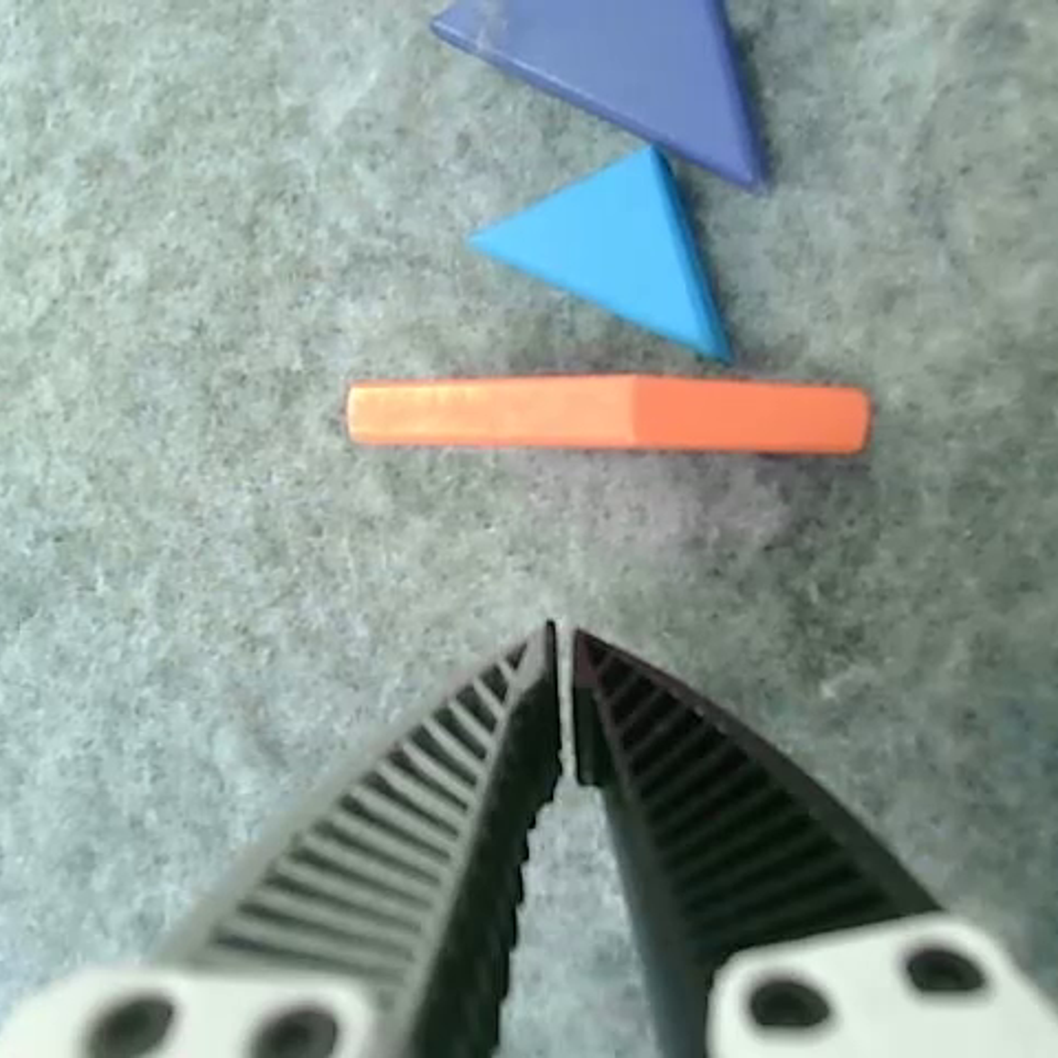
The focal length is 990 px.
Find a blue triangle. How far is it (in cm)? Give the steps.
Pixel: (605, 250)
Edges: (597, 304), (665, 158)
Size in pixels = √((665 − 597)² + (304 − 158)²) = 161 px
Real size ≈ 2.2 cm
Depth = focal length × real size ÷ size in pixels = 990 × 2.2 ÷ 161 = 13.5 cm
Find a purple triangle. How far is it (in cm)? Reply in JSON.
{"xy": [605, 58], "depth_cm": 14.2}
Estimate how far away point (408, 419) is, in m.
0.144
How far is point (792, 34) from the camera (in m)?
0.141
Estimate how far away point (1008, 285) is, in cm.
13.2
